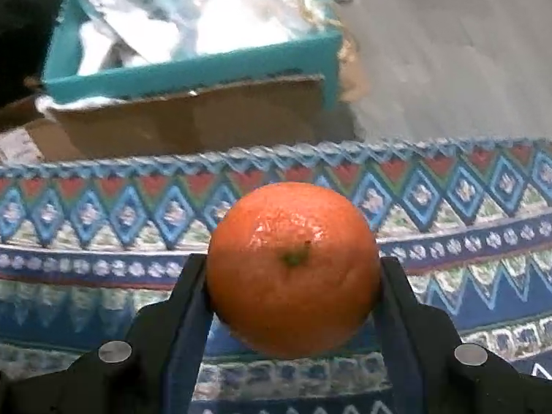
Q: the orange near (292, 268) how wide
I need it in centimetres. Format: JSON
A: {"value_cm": 4.1}
